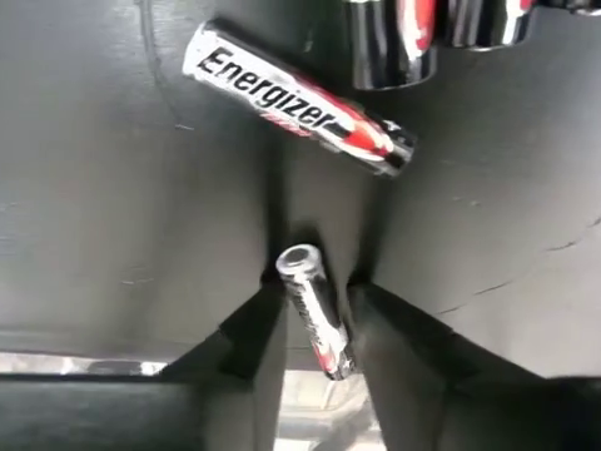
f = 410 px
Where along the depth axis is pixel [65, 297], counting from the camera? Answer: 10.1 cm
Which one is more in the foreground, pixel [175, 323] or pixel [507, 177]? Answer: pixel [507, 177]
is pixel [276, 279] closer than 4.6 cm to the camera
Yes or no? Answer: no
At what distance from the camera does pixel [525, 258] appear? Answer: 9.6 cm
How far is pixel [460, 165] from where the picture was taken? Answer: 8.0 cm
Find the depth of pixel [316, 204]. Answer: 8.5 cm
